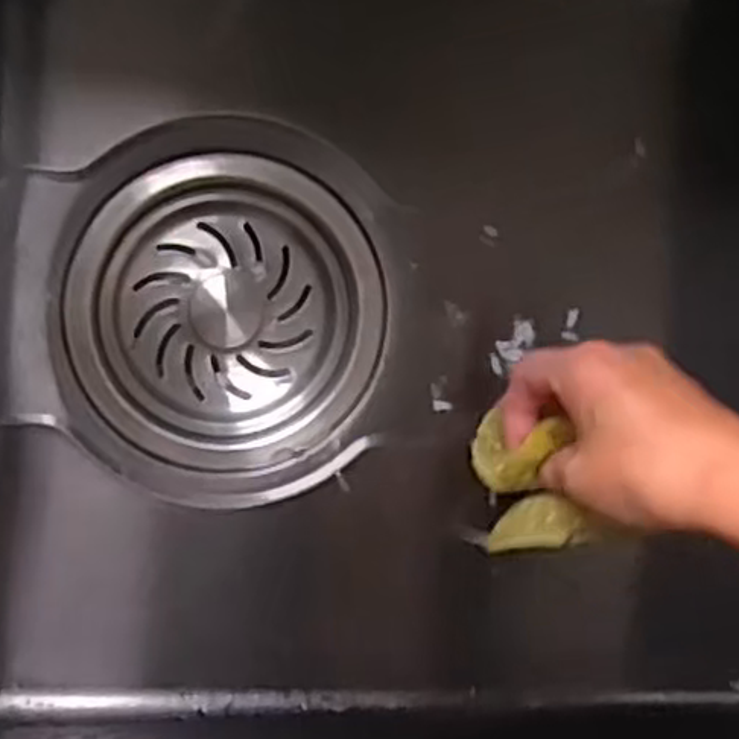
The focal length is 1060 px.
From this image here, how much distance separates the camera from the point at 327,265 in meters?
0.491

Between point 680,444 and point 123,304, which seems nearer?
point 680,444

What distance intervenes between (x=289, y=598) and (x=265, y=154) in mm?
416

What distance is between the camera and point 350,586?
788mm

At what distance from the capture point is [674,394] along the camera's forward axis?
391 mm

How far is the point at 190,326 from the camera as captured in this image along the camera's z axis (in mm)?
492

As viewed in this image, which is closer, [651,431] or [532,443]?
[651,431]

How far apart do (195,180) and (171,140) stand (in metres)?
0.021

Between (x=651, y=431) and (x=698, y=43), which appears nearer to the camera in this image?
(x=651, y=431)

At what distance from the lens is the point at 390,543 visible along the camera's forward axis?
791 mm

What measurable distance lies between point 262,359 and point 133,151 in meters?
0.115

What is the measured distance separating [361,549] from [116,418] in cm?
36.2

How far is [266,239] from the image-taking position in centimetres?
49.9

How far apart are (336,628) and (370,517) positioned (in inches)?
3.34

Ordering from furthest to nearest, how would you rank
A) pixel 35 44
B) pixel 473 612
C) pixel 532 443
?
pixel 473 612 → pixel 35 44 → pixel 532 443

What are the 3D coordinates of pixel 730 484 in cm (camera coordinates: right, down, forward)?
(11.9, 3.8, 34.9)

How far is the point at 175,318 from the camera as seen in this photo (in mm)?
489

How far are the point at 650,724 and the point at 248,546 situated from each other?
33.2 cm

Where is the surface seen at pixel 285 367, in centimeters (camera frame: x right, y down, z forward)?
(-4.0, -0.1, 50.4)

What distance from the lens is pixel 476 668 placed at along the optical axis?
0.784 meters

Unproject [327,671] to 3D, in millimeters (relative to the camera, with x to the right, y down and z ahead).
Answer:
(-31, 223, 785)

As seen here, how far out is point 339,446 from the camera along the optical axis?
0.483 meters

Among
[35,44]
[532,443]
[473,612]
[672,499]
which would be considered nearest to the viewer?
[672,499]
